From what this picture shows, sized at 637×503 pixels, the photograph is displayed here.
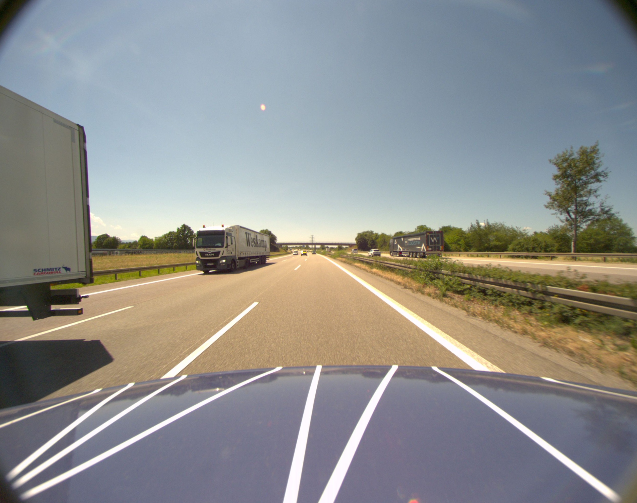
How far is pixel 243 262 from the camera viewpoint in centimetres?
2114

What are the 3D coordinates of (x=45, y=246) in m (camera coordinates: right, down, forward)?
(-4.50, -0.08, 3.72)

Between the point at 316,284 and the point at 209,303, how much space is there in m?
4.98

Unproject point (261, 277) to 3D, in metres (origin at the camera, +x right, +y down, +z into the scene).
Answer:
(-3.67, 1.70, 14.42)

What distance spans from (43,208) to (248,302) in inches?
196

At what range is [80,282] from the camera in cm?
418

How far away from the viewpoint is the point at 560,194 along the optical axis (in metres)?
22.3

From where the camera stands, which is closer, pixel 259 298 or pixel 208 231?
pixel 259 298

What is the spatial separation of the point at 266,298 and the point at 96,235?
15.9 ft

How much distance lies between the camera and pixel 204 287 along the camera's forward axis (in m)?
11.0

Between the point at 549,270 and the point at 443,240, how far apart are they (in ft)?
52.1

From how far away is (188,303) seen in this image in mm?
7581

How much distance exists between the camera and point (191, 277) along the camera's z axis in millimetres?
15911

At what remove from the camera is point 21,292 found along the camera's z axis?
132 inches

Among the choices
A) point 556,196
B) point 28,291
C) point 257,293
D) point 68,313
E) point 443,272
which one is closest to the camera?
point 28,291

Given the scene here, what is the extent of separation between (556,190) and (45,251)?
112 feet

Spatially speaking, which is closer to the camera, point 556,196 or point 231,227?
point 231,227

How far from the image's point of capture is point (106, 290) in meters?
11.2

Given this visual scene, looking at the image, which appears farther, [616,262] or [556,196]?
[556,196]

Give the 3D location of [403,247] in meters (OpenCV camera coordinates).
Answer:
(15.46, -0.70, 40.77)

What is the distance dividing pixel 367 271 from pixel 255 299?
392 inches

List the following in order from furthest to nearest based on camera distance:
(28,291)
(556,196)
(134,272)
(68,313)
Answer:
(556,196)
(134,272)
(68,313)
(28,291)

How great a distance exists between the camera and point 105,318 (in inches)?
241
